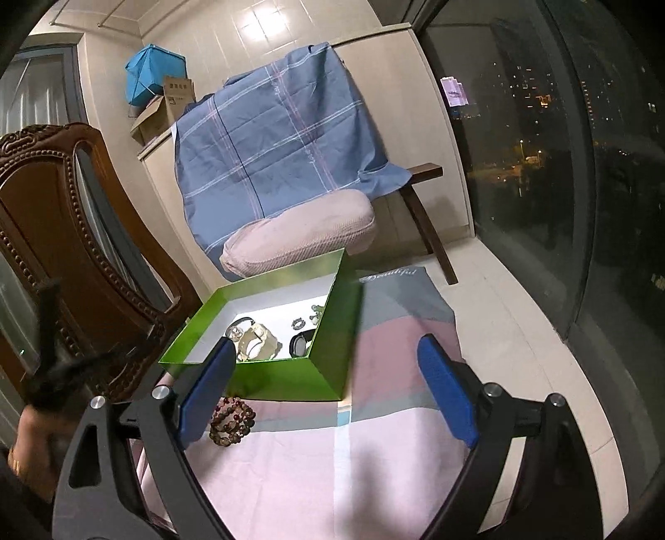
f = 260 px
Compute the depth of the pink-and-grey cloth @ (374, 457) in camera coordinates. [m] Just the number.
0.169

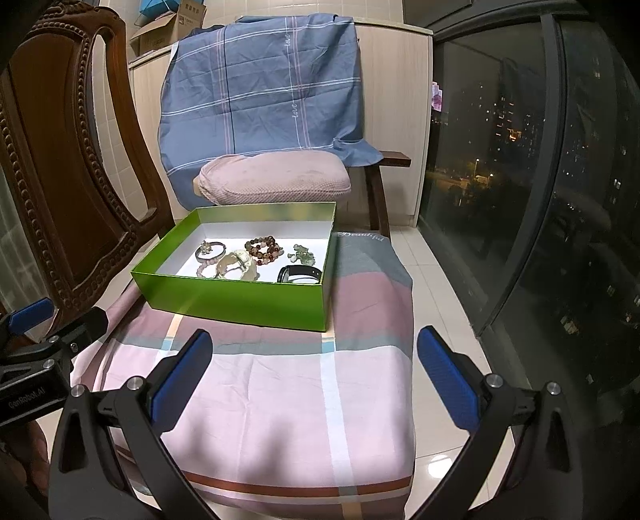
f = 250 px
Compute the depth of the pink pillow @ (276, 174) in camera coordinates. [m] Just the number.
0.533

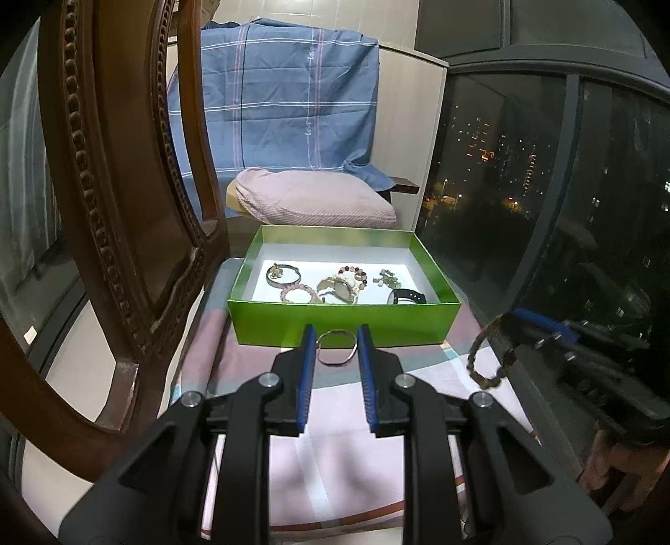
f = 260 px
Compute the depth of the green box @ (344, 323) in camera coordinates. [m] Just the number.
0.283

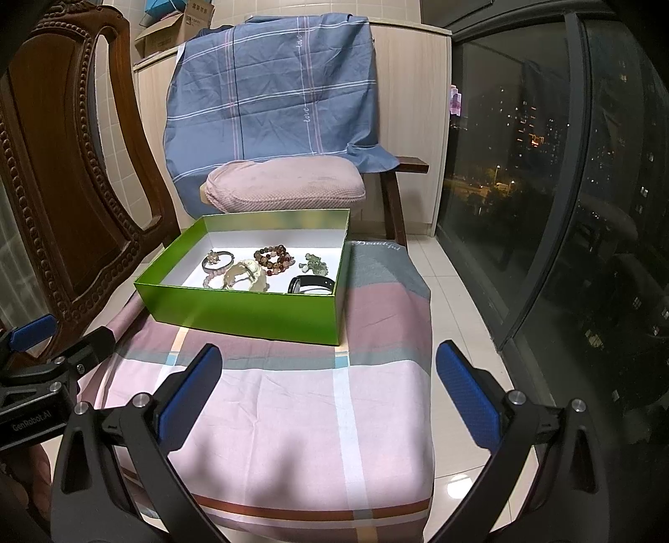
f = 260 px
Compute the depth of the green box @ (247, 311) in camera coordinates. [m] Just the number.
0.259

